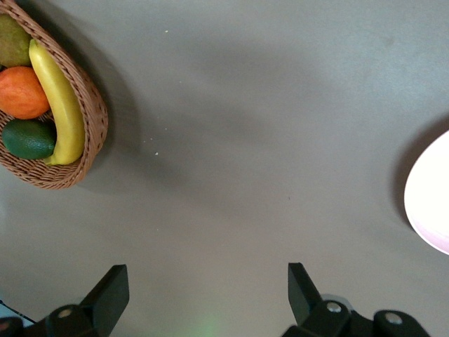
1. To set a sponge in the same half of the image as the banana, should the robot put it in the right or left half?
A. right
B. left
B. left
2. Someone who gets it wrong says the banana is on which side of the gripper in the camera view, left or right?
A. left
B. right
B. right
